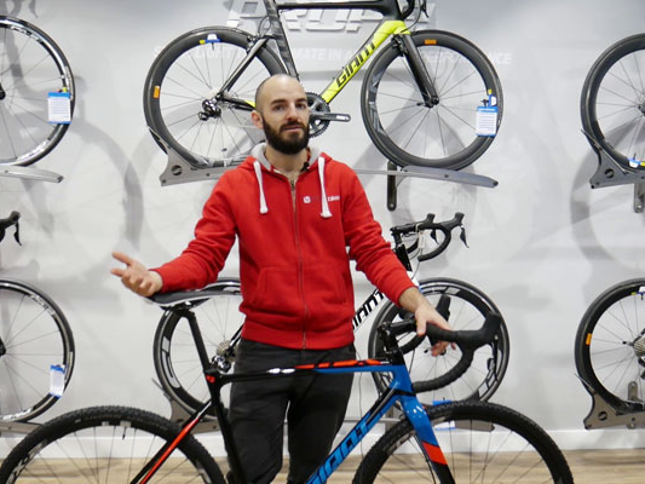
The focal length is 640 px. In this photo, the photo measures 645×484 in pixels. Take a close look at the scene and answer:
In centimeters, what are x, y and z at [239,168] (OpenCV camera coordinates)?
(-27, -24, 205)

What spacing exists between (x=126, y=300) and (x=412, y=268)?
4.98 ft

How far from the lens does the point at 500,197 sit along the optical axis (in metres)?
3.46

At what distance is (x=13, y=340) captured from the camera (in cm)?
332

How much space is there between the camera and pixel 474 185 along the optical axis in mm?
3384

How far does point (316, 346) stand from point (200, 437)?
1.68 metres

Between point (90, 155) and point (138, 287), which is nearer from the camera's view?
point (138, 287)

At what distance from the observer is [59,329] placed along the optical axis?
9.96ft

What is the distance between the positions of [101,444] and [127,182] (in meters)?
1.39

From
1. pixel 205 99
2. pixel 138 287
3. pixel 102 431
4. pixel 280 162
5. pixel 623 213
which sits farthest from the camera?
pixel 623 213

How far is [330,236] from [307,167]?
23cm

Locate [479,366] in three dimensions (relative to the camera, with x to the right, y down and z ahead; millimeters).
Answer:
(851, 672, 3479)

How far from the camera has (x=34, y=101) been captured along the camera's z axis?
3229 mm

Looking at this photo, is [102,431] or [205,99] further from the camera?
[205,99]

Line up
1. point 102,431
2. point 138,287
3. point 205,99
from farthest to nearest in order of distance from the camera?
point 205,99 → point 102,431 → point 138,287

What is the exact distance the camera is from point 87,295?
3334 mm

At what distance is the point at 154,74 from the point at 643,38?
2.38 m

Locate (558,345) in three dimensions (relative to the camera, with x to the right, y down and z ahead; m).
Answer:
(1.30, 0.57, 3.54)

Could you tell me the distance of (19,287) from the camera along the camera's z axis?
305cm

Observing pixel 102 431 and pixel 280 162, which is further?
pixel 102 431

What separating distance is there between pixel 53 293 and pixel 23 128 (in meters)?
0.86

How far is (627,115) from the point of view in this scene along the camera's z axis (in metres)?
3.45

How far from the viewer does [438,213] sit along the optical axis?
343cm
